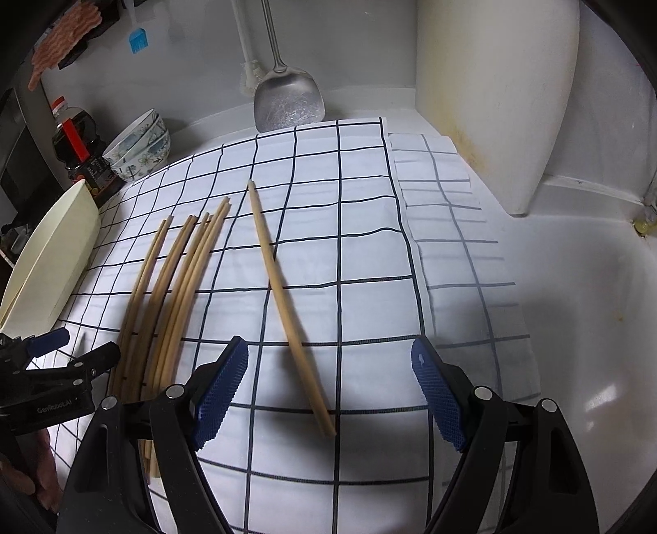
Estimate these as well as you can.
Relative to the camera, the lone chopstick at <283, 300> sits at a depth of 15.7 cm.
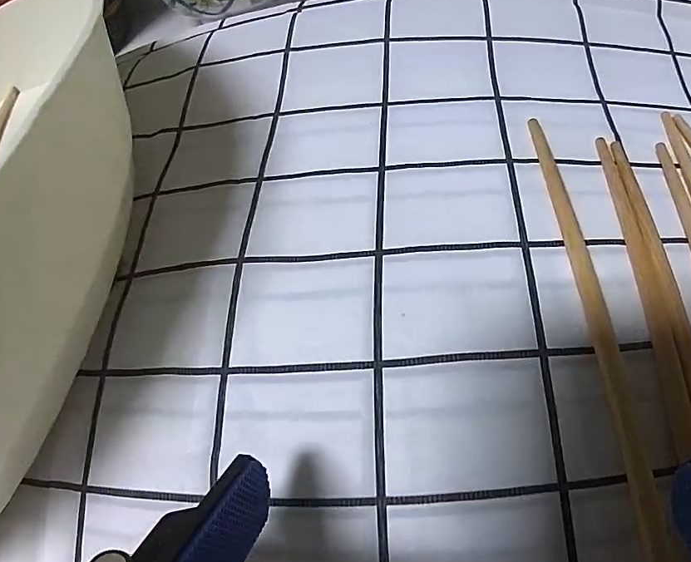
Relative to the camera, the loose chopsticks at <647, 303> sits at a depth of 13.7 cm.
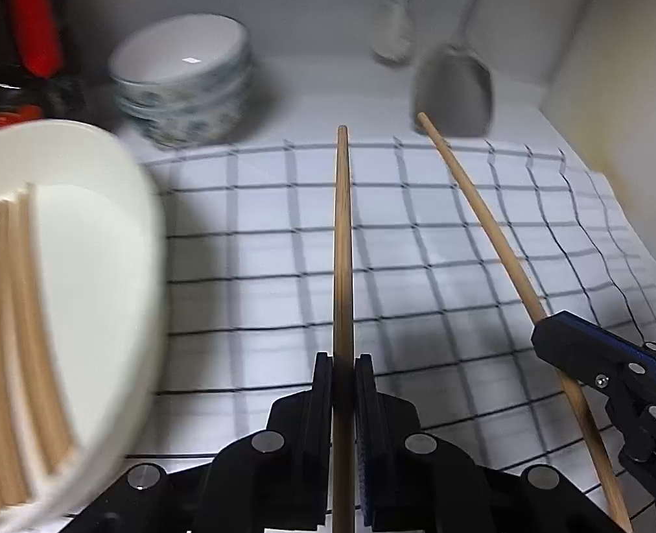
Relative to the camera, the hanging metal spatula at <452, 85> sits at a depth of 34.1 cm.
